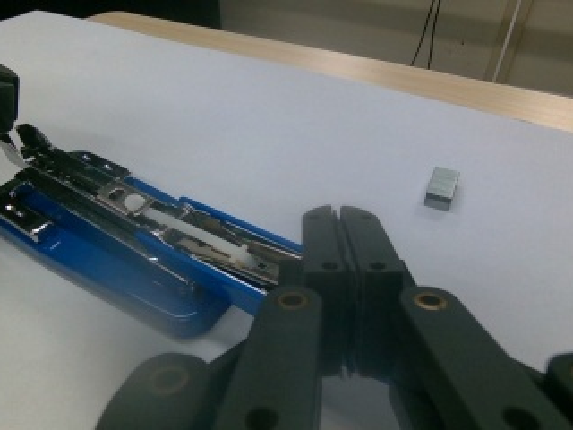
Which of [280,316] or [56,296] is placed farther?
[56,296]

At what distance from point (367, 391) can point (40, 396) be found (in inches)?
4.28

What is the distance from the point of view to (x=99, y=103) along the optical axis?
291mm

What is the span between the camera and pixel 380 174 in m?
0.211

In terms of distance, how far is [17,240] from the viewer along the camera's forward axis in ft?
0.581

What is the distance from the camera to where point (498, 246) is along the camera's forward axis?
0.169 m

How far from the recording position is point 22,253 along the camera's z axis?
0.180 metres

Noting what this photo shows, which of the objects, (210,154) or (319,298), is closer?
(319,298)

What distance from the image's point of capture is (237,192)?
0.675ft

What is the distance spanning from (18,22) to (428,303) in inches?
21.69

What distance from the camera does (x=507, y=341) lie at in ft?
0.448

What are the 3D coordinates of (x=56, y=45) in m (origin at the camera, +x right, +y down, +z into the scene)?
(-0.223, -0.164, 0.384)

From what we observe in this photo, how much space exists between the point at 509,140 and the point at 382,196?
0.322 ft

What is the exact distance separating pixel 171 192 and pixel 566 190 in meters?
0.206

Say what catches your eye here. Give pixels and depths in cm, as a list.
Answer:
- flipped-back blue cover (235, 233): 13.7 cm

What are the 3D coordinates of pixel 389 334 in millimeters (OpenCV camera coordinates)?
(20, 23, 74)

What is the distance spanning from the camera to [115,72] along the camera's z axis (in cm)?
33.0

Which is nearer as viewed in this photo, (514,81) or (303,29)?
(514,81)
